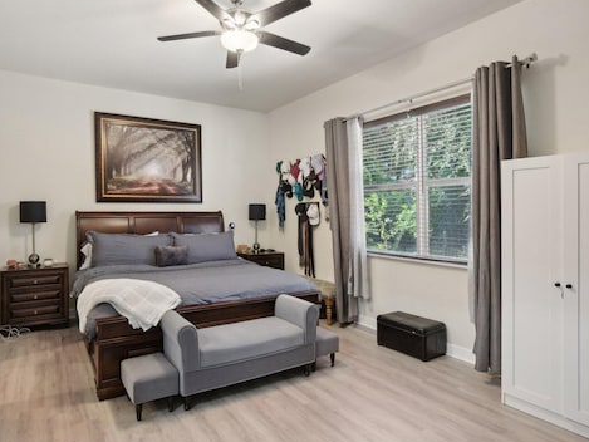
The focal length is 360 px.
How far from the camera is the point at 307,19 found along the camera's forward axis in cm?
308

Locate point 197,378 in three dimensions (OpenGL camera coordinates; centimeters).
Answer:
(-65, -105, -239)

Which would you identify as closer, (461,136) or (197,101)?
(461,136)

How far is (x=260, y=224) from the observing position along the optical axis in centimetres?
590

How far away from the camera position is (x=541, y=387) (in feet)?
8.24

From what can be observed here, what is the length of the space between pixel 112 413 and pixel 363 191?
3.29 meters

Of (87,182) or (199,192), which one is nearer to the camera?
(87,182)

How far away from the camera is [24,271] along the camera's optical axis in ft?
12.0

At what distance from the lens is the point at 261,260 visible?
17.3ft

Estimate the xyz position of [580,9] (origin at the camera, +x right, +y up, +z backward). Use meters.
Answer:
(1.99, 1.49, -2.76)

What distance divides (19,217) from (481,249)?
15.6 ft

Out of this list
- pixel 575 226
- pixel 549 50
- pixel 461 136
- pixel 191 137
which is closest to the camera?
pixel 575 226

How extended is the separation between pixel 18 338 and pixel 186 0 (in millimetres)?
3691

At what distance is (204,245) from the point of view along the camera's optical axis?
4.41 meters

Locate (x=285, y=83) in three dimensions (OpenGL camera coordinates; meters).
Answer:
(-0.13, 1.76, -4.64)

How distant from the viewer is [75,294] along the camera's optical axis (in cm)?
353

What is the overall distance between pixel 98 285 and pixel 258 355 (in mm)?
1384

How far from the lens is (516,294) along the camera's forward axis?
265 centimetres

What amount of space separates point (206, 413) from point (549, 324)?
227 centimetres

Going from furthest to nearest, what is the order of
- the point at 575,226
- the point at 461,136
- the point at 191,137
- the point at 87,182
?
the point at 191,137 → the point at 87,182 → the point at 461,136 → the point at 575,226

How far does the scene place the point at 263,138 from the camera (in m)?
5.98

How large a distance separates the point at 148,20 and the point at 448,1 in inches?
95.1
